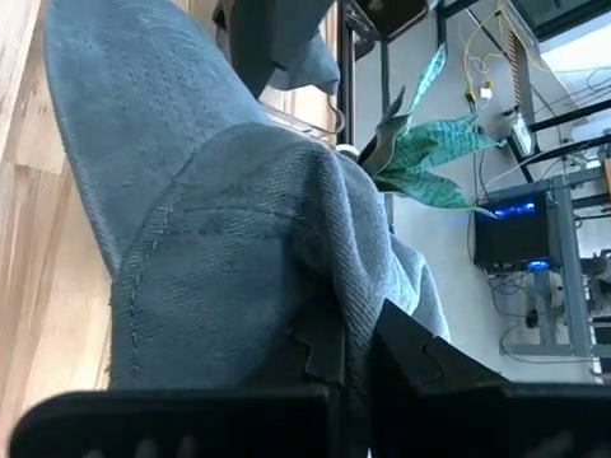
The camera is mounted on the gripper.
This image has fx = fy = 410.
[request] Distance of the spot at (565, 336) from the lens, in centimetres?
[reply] I'd estimate 288.8 cm.
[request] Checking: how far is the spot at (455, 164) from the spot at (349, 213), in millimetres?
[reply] approx 2952 mm
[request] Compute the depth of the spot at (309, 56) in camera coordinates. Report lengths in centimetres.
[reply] Depth: 45.9 cm.
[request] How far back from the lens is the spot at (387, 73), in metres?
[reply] I'd estimate 2.470 m.
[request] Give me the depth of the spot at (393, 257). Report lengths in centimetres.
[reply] Approximately 9.8 cm.
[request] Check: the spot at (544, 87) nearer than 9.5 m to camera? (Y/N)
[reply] Y
